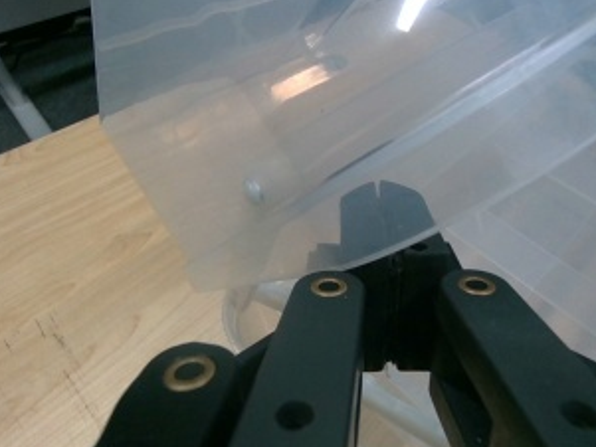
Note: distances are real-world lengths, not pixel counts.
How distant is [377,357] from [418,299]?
1.6 cm

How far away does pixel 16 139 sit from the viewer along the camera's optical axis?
4.818ft

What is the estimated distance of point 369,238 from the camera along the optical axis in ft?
0.305

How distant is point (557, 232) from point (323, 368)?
371 mm

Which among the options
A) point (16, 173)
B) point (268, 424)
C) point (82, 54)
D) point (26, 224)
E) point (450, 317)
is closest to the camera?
point (268, 424)

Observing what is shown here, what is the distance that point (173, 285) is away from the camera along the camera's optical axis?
1.105 ft

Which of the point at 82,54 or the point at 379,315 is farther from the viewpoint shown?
the point at 82,54

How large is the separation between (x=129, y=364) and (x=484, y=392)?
0.285 metres

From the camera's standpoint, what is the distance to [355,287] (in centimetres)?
7.8

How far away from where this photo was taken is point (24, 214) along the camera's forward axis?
389 millimetres

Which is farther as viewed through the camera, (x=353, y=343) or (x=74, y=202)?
(x=74, y=202)

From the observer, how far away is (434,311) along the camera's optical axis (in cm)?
8.6

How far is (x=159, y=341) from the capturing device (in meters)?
0.308

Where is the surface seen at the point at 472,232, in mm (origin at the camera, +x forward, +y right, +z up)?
(356, 150, -8)

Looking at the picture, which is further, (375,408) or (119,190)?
(119,190)

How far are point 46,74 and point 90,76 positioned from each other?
0.158 m

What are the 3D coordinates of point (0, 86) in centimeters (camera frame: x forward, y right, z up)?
(148.7, -94.8, 44.3)

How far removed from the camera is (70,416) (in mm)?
280

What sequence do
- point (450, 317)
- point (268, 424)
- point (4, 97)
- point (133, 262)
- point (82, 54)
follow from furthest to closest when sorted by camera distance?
point (82, 54) → point (4, 97) → point (133, 262) → point (450, 317) → point (268, 424)

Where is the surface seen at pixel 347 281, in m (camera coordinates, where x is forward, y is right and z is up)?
(0.081, 0.009, -0.011)

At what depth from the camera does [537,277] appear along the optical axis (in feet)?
1.076

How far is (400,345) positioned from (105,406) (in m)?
0.254

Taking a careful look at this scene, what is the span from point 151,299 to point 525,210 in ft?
1.061
